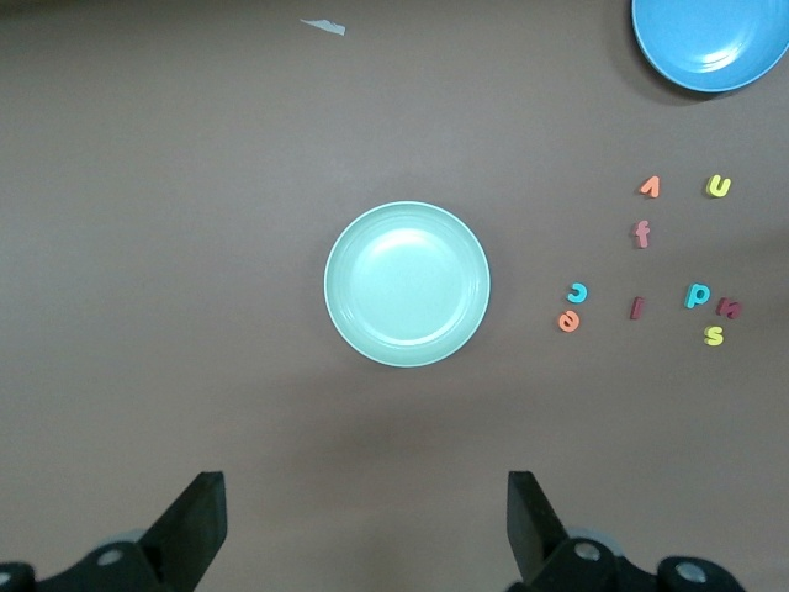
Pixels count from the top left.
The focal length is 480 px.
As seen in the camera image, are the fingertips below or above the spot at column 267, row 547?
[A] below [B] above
B
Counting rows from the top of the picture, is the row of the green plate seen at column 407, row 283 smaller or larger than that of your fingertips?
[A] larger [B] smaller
B
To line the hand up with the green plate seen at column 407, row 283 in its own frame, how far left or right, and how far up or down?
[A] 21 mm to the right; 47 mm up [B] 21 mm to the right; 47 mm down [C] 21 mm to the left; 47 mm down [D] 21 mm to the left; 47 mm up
A
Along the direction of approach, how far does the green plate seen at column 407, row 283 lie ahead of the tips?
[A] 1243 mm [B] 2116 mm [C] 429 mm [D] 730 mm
C
